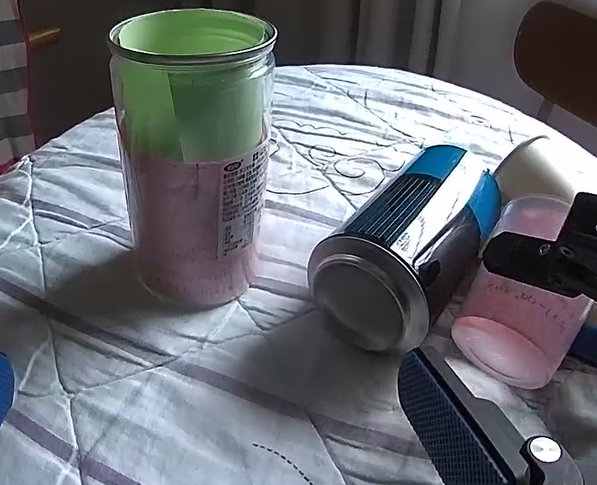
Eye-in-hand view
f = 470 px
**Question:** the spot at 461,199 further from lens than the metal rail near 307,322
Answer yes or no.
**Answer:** Metal rail not found

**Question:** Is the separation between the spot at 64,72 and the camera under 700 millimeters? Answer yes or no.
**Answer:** No

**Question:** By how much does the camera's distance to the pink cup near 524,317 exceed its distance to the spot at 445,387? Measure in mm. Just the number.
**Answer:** 78

